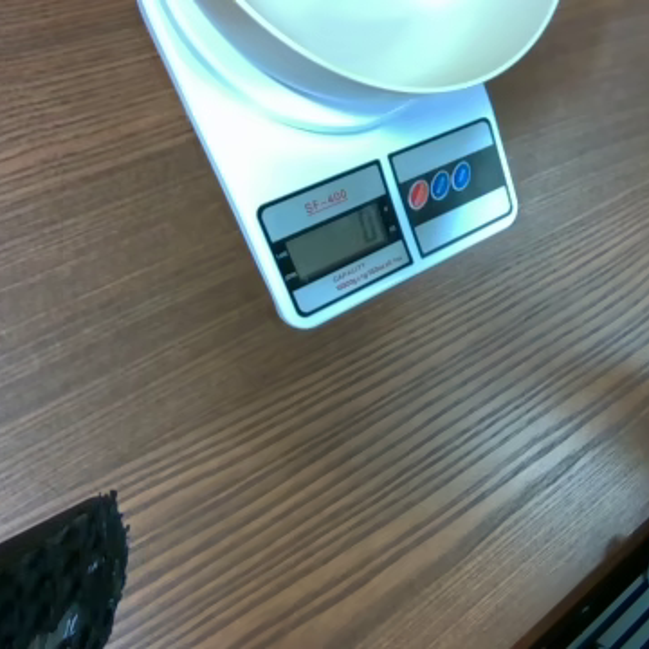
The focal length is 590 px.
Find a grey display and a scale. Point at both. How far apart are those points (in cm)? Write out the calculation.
Grey display: at (350, 235), depth ≈ 28.3 cm
Scale: at (366, 182), depth ≈ 28.3 cm
Gap in the image plane ≈ 2.7 cm
Depth gap = 28.3 − 28.3 = 0.0 cm
Distance = √(gap in the image plane² + depth gap²) = √(2.7² + 0.0²) = 2.7 cm
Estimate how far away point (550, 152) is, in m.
0.365
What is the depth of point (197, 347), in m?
0.268
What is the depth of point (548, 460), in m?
0.371
